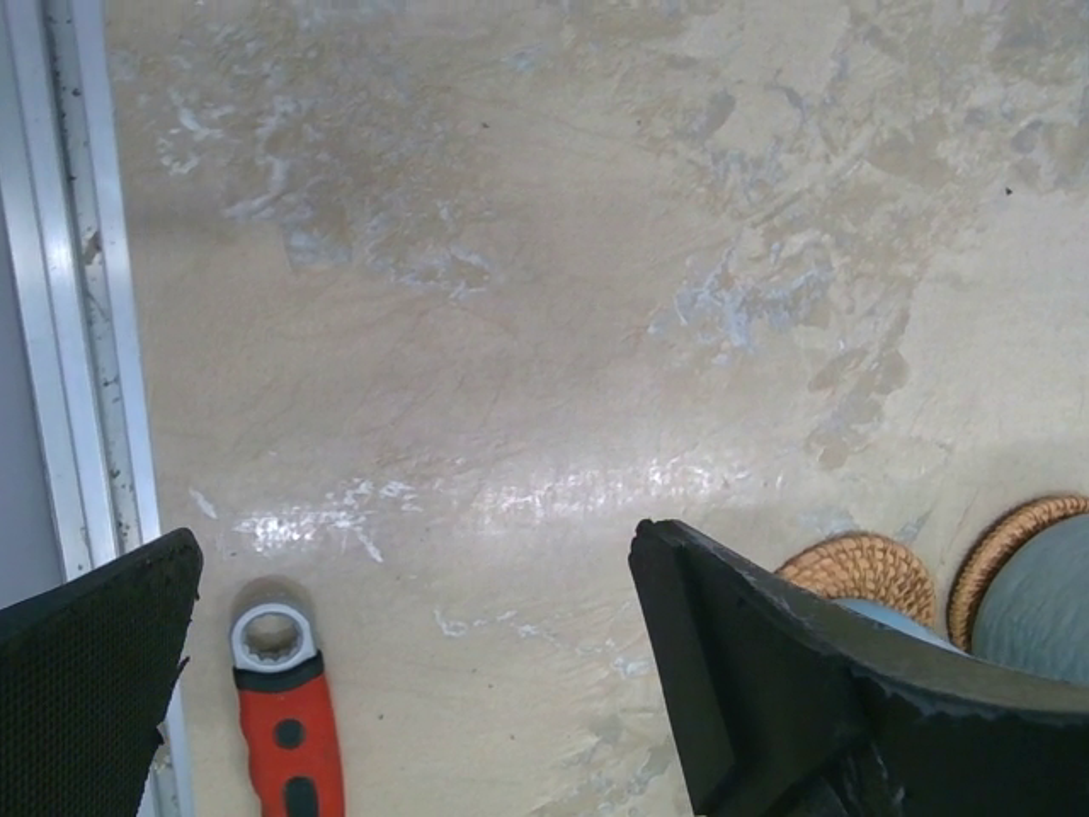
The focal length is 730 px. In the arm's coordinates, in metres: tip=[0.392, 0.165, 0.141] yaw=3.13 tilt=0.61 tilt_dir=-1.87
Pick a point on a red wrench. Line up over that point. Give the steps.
Red wrench: at (286, 717)
Spot straight below the gripper: (376, 400)
Error right in the picture ≈ -0.039 m
Error up in the picture ≈ -0.120 m
Picture right, in the arm's axes = (cos(yaw), sin(yaw)) = (cos(3.13), sin(3.13)) = (-1.000, 0.012)
Picture up, in the arm's axes = (-sin(yaw), cos(yaw)) = (-0.012, -1.000)
Move = error right × picture right + error up × picture up = -0.039 × (-1.000, 0.012) + (-0.120) × (-0.012, -1.000) = (0.040, 0.120) m
Goal = tip + move = (0.392, 0.165) + (0.040, 0.120) = (0.432, 0.285) m
Distance to move = √(0.040² + 0.120²) = 0.126 m
Lined up before the move (within 0.02 m)? 0.126 ≥ 0.02, so no
